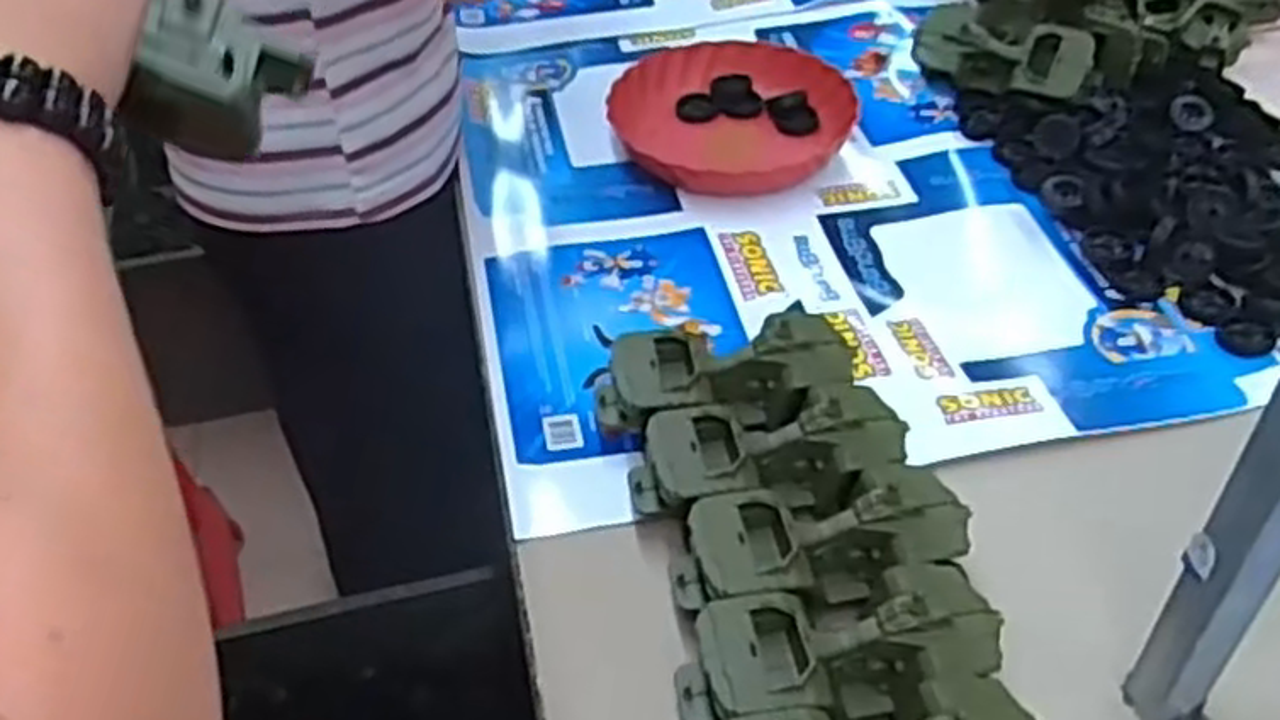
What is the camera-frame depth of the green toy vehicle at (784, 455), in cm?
79.2
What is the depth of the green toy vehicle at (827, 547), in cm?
73.8
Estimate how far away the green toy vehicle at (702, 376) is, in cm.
84.2
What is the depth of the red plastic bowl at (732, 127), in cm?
113.1
